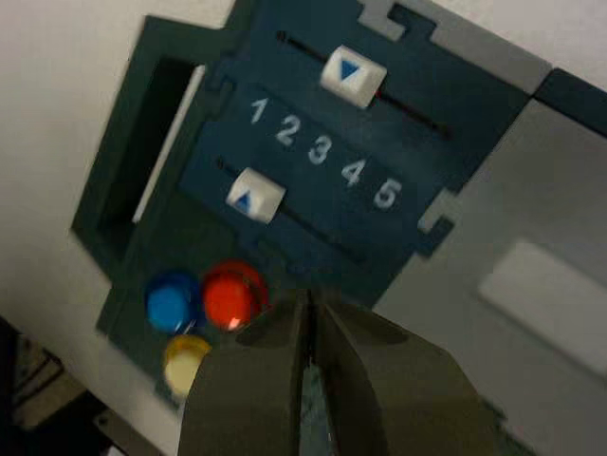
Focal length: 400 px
### Find the real distance, not the image one, between the top slider @ (354,76) and the spot at pixel (463,95). (in millimeters)
37

### Looking at this photo, is the top slider @ (354,76) farther from the camera than the bottom slider @ (256,195)?
No

### How far is the bottom slider @ (256,195) to the spot at pixel (225,178), in millimeters?
26

### What's the depth of the spot at pixel (549,247) in this frame, in millimeters?
137

